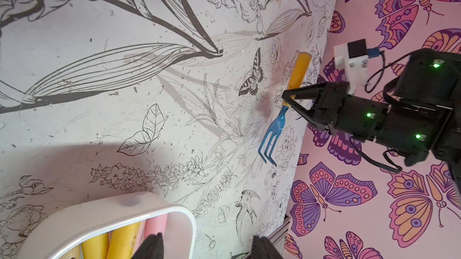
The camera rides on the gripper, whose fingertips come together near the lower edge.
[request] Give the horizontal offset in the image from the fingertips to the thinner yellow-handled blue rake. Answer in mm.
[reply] right: 149 mm
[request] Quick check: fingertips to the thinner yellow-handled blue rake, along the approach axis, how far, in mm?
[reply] 347 mm
